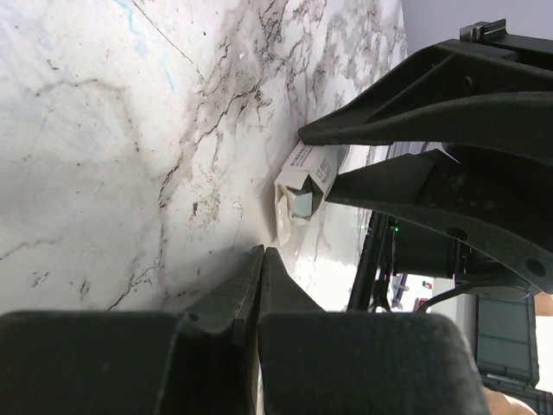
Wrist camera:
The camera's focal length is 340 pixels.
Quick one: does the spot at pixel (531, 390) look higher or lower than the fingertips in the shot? lower
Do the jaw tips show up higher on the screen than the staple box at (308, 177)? no
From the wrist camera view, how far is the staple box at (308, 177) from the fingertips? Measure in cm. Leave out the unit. 4.2
